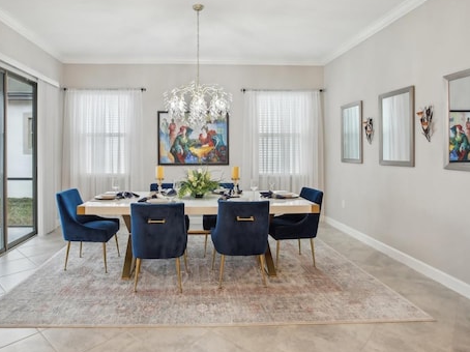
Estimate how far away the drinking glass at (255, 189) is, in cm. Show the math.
Edges: (253, 178), (256, 200)
Actual size ≈ 25.1 cm
Size in pixels = √((256 − 253)² + (200 − 178)²) = 22 px
Focal length ≈ 330 px
Depth = focal length × actual size / size in pixels = 330 × 25.1 / 22 = 376.5 cm
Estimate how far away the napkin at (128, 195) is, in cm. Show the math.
Edges: (116, 195), (139, 194)
Actual size ≈ 25.6 cm
Size in pixels = √((139 − 116)² + (195 − 194)²) = 23 px
Depth = focal length × actual size / size in pixels = 330 × 25.6 / 23 = 367.3 cm
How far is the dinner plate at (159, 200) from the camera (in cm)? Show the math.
Edges: (147, 201), (171, 200)
Actual size ≈ 24.7 cm
Size in pixels = √((171 − 147)² + (201 − 200)²) = 24 px
Depth = focal length × actual size / size in pixels = 330 × 24.7 / 24 = 339.6 cm
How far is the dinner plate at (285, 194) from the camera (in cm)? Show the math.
Edges: (272, 194), (298, 194)
Actual size ≈ 28.0 cm
Size in pixels = 298 − 272 = 26 px
Depth = focal length × actual size / size in pixels = 330 × 28.0 / 26 = 355.4 cm
